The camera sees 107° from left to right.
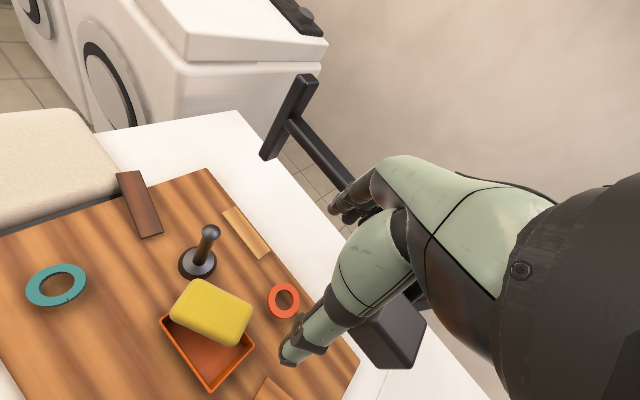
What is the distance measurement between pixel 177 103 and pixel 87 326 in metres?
0.596

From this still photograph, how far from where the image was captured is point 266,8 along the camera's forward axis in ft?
2.826

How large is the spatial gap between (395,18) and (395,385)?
6.328ft

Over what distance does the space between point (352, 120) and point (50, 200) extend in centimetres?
190.6

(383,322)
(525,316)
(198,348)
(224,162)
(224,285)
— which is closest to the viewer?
(525,316)

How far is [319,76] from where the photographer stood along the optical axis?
203.4 centimetres

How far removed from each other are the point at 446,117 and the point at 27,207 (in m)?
1.897

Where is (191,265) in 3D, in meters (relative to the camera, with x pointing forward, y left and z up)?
(0.451, 0.245, -0.125)

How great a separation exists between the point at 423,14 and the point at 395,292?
6.239ft

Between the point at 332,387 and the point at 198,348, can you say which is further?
the point at 332,387

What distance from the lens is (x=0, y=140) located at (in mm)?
403

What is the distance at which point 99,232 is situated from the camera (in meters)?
0.423

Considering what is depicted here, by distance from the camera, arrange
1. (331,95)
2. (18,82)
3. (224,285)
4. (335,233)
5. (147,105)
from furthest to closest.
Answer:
(331,95) → (18,82) → (147,105) → (335,233) → (224,285)

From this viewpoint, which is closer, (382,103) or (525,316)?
(525,316)

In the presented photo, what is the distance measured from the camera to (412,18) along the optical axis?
149.7cm

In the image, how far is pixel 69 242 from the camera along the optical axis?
0.396 m

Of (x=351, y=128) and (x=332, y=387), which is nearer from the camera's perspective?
(x=332, y=387)

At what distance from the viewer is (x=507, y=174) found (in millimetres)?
1540

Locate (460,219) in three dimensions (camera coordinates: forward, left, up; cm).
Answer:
(6.3, -3.8, -0.5)

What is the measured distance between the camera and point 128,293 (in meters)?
0.401

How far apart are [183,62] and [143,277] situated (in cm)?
54.8

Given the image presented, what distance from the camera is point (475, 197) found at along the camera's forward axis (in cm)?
6.5

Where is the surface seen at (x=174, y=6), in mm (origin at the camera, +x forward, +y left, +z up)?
(590, 362, 482)
